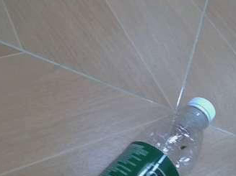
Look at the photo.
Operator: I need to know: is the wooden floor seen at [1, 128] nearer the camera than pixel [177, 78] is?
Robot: Yes
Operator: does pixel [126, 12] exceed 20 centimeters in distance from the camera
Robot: Yes
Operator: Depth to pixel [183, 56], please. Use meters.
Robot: 0.413 meters
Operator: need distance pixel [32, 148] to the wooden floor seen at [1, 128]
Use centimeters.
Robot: 4.1 centimeters
